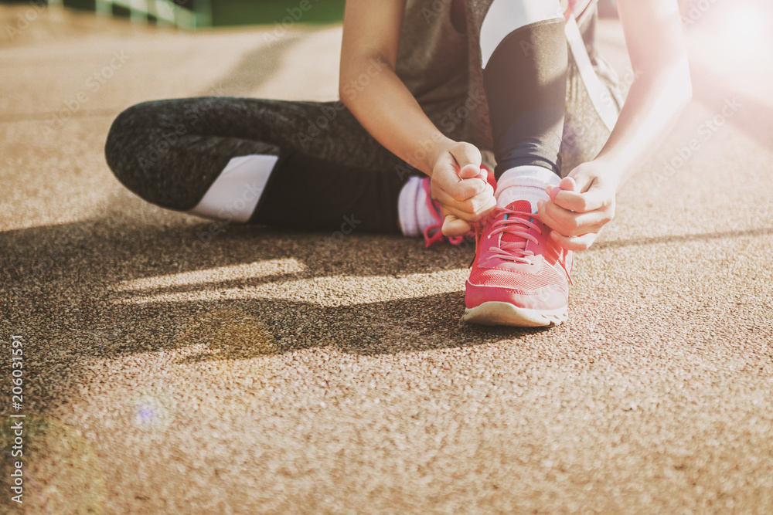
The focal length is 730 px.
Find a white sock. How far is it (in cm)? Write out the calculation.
Pixel: (524, 185)
Opposite edges: (494, 194), (559, 177)
Size in the image = √((559 − 494)² + (194 − 177)²) = 67 px
Actual size ≈ 6.5 cm
Depth = focal length × actual size ÷ size in the image = 730 × 6.5 ÷ 67 = 70.8 cm
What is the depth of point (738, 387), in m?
0.601
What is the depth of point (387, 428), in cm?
57.6
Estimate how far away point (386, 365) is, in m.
0.645
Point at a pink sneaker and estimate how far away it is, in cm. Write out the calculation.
Pixel: (518, 272)
Opposite edges: (516, 201), (518, 325)
Size in the image = √((518 − 516)² + (325 − 201)²) = 124 px
Actual size ≈ 11.5 cm
Depth = focal length × actual size ÷ size in the image = 730 × 11.5 ÷ 124 = 67.7 cm
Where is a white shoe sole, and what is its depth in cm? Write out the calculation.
Pixel: (514, 316)
Opposite edges: (464, 314), (568, 317)
Size in the image = √((568 − 464)² + (317 − 314)²) = 104 px
Actual size ≈ 9.5 cm
Depth = focal length × actual size ÷ size in the image = 730 × 9.5 ÷ 104 = 66.7 cm
